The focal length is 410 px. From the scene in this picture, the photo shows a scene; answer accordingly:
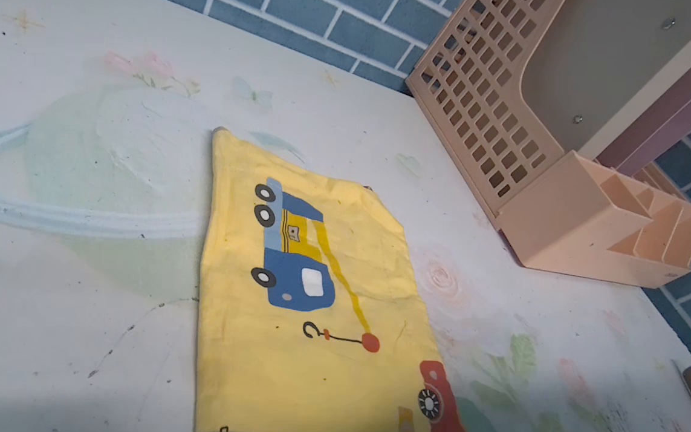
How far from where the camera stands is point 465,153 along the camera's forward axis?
1.786ft

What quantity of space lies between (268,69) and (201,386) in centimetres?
34.3

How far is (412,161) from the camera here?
1.636 ft

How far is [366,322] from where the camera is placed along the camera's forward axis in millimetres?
287

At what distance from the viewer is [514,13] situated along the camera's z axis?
0.53 m

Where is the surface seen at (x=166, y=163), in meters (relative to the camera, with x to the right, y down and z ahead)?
(-0.125, -0.036, 0.272)

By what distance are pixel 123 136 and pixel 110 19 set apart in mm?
142

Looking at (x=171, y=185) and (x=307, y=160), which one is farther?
(x=307, y=160)

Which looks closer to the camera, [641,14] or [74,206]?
[74,206]

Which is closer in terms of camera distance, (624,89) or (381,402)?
(381,402)

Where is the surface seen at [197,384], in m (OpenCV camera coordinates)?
(-0.074, 0.080, 0.187)

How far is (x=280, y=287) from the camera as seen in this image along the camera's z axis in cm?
25.9

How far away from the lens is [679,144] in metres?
0.74

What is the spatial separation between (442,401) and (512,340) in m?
0.13

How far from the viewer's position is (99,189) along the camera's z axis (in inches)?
8.86

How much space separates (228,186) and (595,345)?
1.353 ft

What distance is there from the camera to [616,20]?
469mm

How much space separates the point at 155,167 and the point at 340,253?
0.15 meters

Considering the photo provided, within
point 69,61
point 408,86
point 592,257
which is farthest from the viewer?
point 408,86

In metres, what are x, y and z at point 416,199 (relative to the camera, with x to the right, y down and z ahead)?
(0.065, -0.012, 0.445)

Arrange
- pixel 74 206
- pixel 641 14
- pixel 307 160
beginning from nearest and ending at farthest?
pixel 74 206
pixel 307 160
pixel 641 14

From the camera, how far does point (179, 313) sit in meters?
0.21

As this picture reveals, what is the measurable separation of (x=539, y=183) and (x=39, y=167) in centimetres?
45.1
